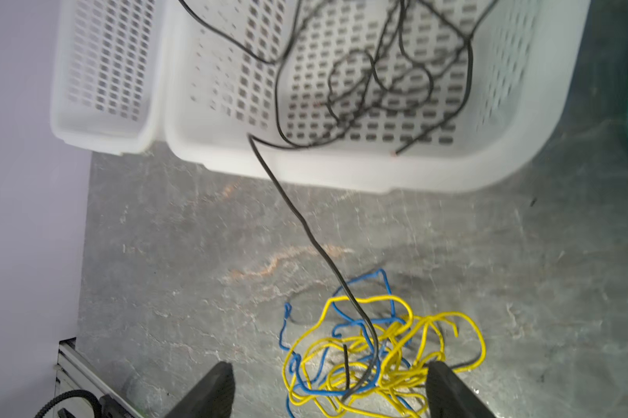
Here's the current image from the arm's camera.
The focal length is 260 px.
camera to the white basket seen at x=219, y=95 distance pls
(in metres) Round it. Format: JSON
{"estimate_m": 0.24}
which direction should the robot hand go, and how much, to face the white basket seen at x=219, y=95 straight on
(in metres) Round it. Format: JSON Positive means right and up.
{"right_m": -0.10, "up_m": 0.08}
